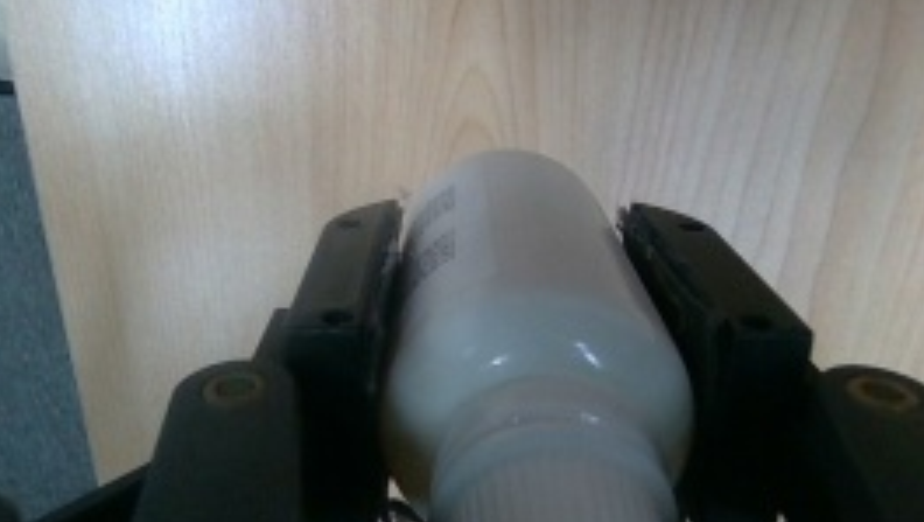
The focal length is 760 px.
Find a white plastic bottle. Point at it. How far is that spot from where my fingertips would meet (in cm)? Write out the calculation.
Where the fingertips would meet: pixel (496, 278), depth ≈ 11.2 cm
White plastic bottle: pixel (537, 383), depth ≈ 7.0 cm
Ahead = object depth - fingertip depth = 7.0 - 11.2 = -4.2 cm
Right of the fingertips ≈ 0.0 cm
Down from the fingertips ≈ 0.7 cm
Distance = sqrt(ahead^2 + right^2 + down^2) = sqrt((-4.2)^2 + 0.0^2 + 0.7^2) = 4.3 cm
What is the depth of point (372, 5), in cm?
20.1
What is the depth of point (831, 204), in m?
0.231
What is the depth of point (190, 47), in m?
0.204
